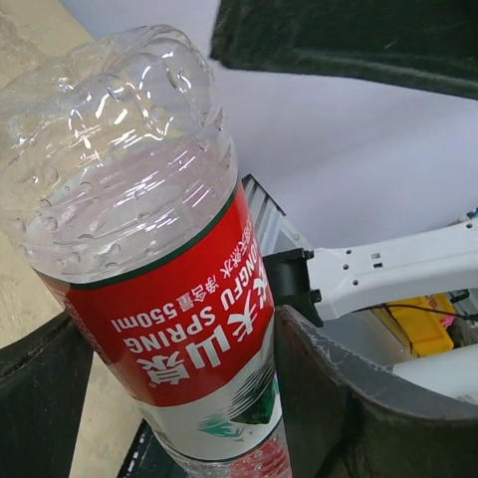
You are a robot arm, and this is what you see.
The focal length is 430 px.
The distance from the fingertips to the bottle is 0.080m.
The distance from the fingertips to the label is 0.046m.
